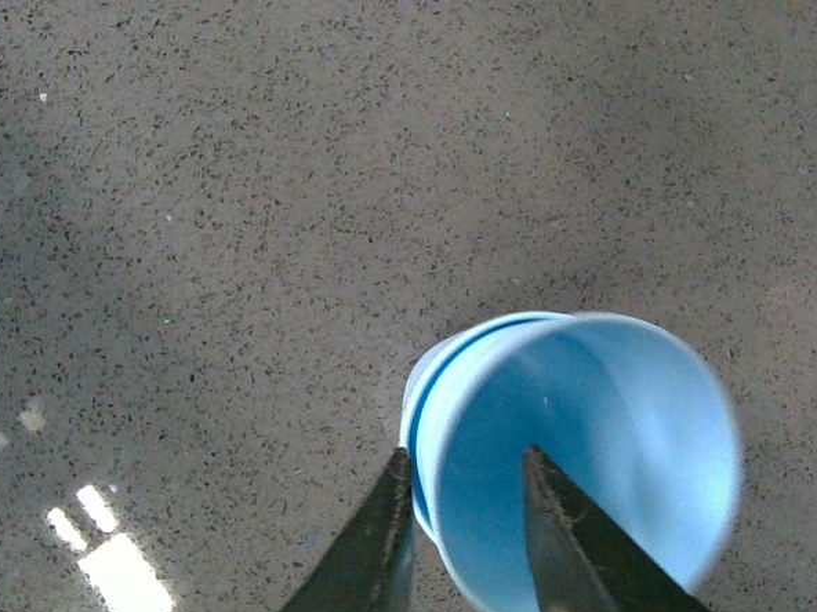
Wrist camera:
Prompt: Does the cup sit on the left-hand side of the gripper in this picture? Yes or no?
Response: no

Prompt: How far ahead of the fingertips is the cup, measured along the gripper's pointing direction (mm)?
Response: 46 millimetres

